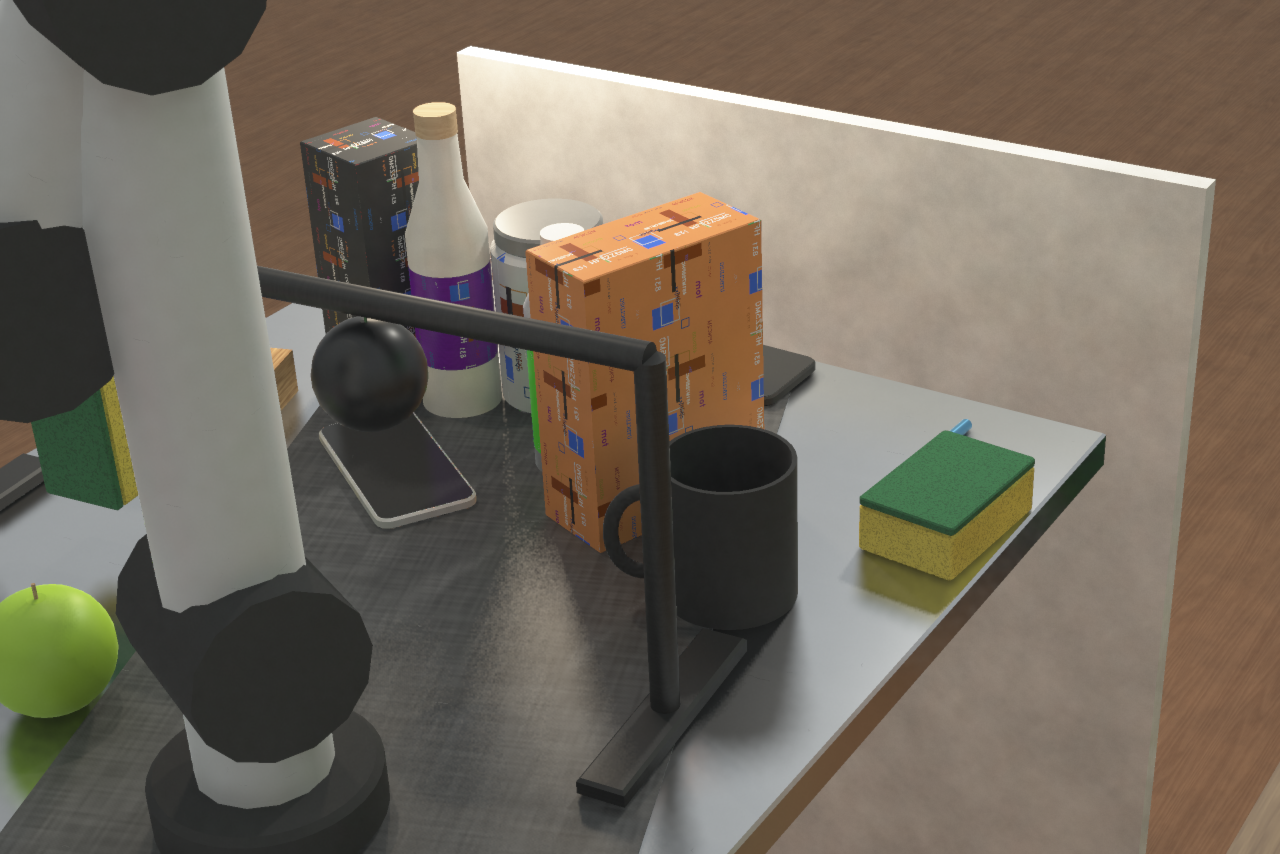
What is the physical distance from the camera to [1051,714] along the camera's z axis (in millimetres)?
1756

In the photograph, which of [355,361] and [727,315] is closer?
[355,361]

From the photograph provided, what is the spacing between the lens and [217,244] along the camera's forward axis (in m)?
0.906

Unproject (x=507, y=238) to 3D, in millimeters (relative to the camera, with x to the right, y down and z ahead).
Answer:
(-94, -134, 1421)

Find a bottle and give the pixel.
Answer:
(450, 269)

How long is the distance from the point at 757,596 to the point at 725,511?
66mm

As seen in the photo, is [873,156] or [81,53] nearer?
[81,53]

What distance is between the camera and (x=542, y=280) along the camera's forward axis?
126.2 centimetres

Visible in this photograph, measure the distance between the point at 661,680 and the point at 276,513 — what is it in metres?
0.262

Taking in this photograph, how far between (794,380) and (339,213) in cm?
36.0

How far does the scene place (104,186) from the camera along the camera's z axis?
0.882 metres

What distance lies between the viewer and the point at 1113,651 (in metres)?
1.689

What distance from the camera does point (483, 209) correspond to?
73.76 inches

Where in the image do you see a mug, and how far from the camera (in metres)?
(726,530), 1.200 metres

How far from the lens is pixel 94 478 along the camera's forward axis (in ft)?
4.255

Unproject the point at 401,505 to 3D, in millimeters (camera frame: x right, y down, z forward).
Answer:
(-163, 54, 1367)

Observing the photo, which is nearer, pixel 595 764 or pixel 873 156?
pixel 595 764

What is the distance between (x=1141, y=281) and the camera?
152.4cm

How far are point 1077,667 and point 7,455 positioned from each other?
2.005 m
